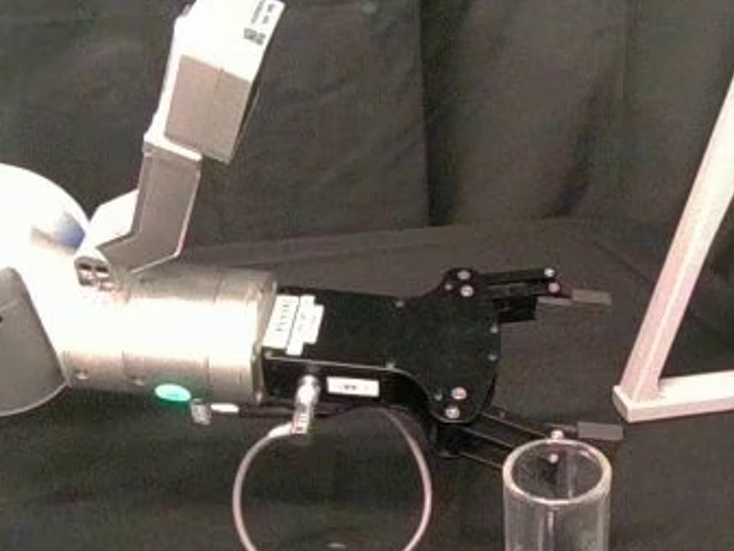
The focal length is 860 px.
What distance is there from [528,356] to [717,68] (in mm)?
365

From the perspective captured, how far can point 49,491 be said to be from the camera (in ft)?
1.515

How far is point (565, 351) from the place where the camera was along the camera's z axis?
579mm

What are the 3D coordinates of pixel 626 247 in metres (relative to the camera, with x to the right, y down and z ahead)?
(0.231, -0.026, 0.746)

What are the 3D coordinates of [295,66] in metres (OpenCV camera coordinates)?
(-0.055, -0.168, 0.728)

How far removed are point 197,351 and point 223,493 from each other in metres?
0.131

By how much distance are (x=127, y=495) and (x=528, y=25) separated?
0.510 m

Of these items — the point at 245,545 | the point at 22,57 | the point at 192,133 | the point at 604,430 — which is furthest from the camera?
the point at 22,57

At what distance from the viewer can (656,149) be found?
31.17 inches

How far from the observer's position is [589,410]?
0.508 metres

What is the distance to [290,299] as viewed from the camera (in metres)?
0.372

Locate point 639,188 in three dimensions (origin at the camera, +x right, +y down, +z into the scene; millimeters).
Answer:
(263, -85, 811)

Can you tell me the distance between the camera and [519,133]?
0.786 metres

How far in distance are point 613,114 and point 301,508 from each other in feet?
1.662

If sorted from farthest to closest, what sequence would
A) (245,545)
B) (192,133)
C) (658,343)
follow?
(658,343)
(245,545)
(192,133)

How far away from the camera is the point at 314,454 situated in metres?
0.476

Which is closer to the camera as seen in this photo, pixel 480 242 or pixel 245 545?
pixel 245 545

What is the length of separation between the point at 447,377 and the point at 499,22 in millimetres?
481

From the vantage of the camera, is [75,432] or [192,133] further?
[75,432]

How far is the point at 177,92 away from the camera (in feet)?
0.886

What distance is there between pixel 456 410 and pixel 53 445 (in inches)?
10.76

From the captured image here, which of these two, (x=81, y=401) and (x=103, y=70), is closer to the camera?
(x=81, y=401)

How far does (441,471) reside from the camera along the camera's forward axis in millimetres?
457
